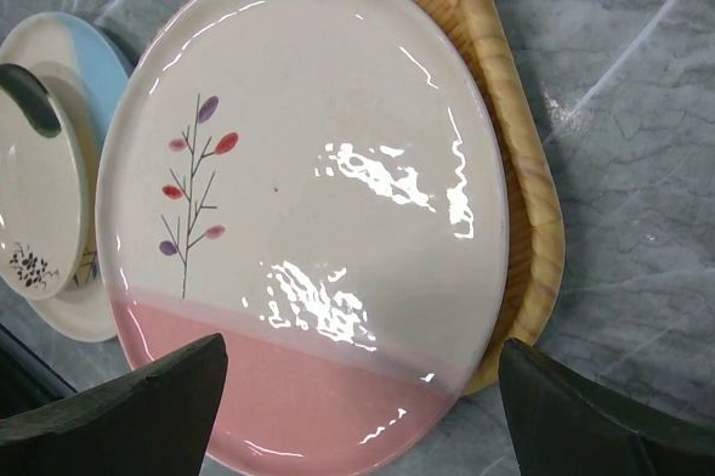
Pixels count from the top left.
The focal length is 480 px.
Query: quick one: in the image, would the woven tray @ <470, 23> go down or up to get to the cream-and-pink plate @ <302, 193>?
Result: Down.
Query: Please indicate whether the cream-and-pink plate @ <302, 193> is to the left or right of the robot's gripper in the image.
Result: Left.
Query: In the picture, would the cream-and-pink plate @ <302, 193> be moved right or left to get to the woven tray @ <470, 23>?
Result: Right.
